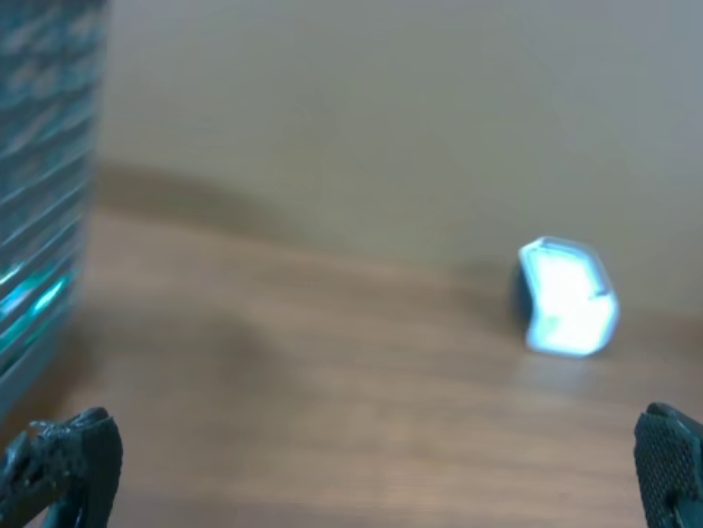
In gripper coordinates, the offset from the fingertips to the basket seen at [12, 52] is 6.4 in to the left, 2.6 in up and 6.0 in forward.
